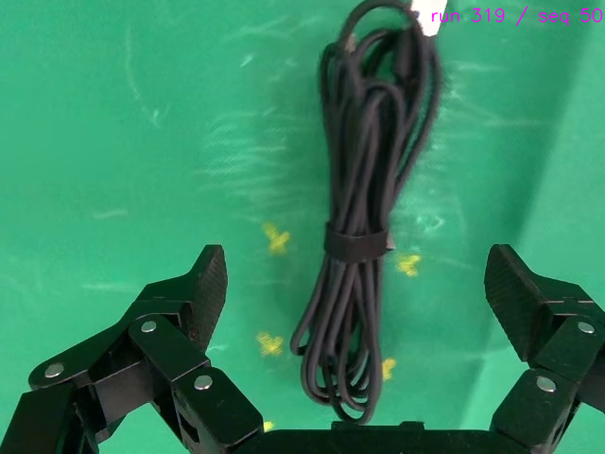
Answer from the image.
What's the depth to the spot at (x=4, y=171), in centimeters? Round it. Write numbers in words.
twenty-two centimetres
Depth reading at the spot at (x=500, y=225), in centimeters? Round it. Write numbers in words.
eighteen centimetres
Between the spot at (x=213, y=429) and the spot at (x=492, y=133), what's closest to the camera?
the spot at (x=213, y=429)
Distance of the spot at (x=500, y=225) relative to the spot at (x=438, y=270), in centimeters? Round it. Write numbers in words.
four centimetres
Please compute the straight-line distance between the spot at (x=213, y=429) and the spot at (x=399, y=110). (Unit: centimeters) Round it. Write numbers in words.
twelve centimetres
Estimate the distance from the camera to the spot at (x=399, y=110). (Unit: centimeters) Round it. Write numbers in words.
fifteen centimetres
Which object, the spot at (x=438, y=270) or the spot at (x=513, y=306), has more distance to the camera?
the spot at (x=438, y=270)
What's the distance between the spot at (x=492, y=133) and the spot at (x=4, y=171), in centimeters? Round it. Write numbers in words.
twenty-four centimetres
